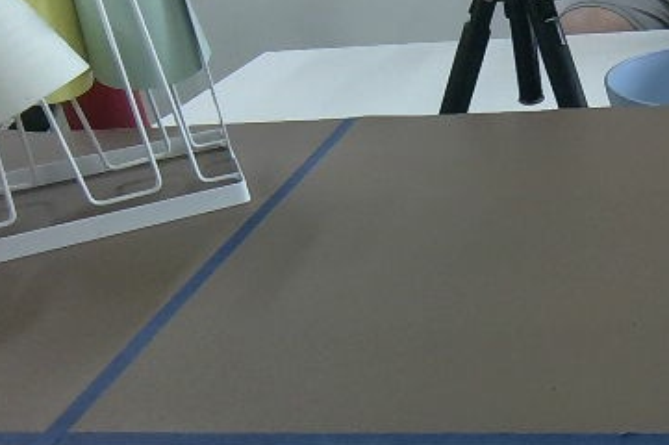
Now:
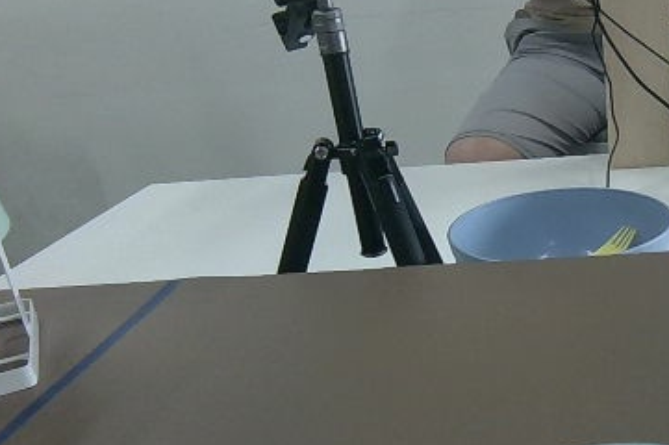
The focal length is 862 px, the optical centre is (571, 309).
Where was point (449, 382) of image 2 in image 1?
[654, 203]
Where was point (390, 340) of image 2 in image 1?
[582, 168]
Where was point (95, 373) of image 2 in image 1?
[303, 192]
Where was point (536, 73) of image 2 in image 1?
out of view
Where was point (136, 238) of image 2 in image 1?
[266, 98]
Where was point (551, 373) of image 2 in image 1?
out of view
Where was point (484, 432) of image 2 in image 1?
out of view
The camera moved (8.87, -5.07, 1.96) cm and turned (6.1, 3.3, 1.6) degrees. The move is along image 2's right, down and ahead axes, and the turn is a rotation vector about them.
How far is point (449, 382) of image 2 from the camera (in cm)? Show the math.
In image 1: (654, 203)
Lens distortion: small
Corrected for the turn = (654, 203) rotated by (-6.1, -3.3, -1.6) degrees = (602, 294)
Disparity in x = 602 − 449 = 153 px
Pixels from centre = 602 − 571 = 31 px
Depth = (focal length × move right − pixels from centre × move ahead) ÷ disparity = (862 × 8.87 − 31 × 1.96) ÷ 153 = (7645.94 − 60.76) ÷ 153 = 7585.18 ÷ 153 = 49.6 cm
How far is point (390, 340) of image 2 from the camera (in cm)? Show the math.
In image 1: (582, 168)
Lens distortion: small
Corrected for the turn = (582, 168) rotated by (-6.1, -3.3, -1.6) degrees = (530, 261)
Disparity in x = 530 − 390 = 140 px
Pixels from centre = 530 − 571 = -41 px
Depth = (focal length × move right − pixels from centre × move ahead) ÷ disparity = (862 × 8.87 − (-41) × 1.96) ÷ 140 = (7645.94 − (-80.36)) ÷ 140 = 7726.3 ÷ 140 = 55.2 cm
